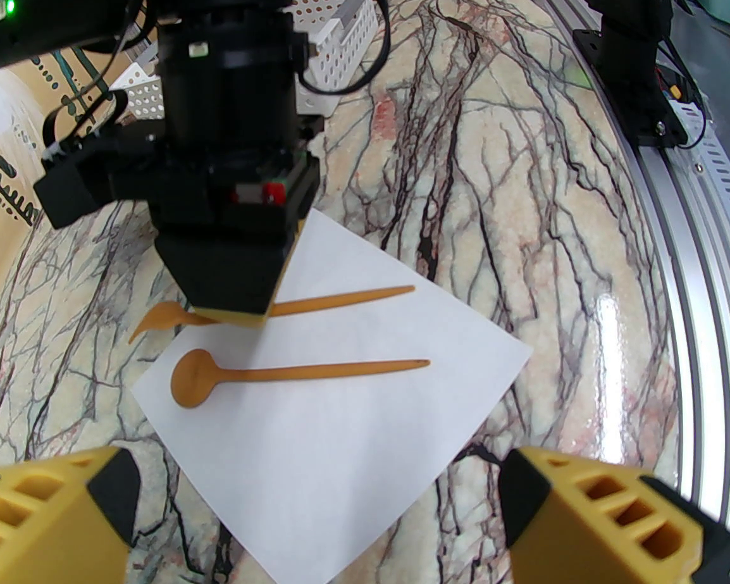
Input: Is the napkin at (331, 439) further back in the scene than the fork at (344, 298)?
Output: no
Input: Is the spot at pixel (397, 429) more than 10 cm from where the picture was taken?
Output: yes
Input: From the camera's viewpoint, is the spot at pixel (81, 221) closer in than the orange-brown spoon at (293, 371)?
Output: no
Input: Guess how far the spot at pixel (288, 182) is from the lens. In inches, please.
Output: 5.7
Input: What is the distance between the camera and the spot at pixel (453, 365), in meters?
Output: 0.239
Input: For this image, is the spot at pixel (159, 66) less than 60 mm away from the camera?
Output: no
